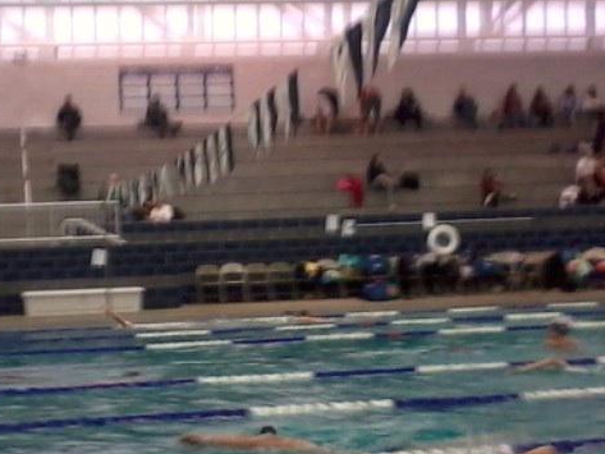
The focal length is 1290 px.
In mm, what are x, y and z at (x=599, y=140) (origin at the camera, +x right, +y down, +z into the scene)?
(4891, -1428, 21814)

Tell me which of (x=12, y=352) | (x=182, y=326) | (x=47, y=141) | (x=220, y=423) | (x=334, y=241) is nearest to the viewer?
(x=220, y=423)

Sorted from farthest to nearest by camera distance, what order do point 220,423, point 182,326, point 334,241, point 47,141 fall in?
point 47,141, point 334,241, point 182,326, point 220,423

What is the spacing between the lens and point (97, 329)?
42.2 ft

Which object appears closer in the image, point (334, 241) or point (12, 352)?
point (12, 352)

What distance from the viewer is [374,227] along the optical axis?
16.6 metres

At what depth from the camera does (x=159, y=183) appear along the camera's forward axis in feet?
60.5

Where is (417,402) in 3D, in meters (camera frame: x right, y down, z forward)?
(0.63, 0.96, 7.05)

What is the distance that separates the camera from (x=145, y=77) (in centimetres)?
2533

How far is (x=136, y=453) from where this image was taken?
18.9 ft

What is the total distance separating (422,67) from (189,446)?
21.1m

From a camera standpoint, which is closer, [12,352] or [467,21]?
[12,352]

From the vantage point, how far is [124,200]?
1866 centimetres

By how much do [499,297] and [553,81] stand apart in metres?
12.6

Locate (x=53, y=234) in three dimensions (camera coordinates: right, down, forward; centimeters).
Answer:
(-302, 9, 1544)

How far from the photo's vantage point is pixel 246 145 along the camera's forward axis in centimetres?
2061

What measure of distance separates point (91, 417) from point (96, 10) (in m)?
19.1

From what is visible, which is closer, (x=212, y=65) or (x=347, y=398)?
(x=347, y=398)

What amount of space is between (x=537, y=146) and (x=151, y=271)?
28.8 feet

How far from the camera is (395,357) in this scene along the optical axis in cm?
976

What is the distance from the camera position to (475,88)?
26.4m

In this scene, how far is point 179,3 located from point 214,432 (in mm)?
15107

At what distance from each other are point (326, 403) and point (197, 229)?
31.1 ft
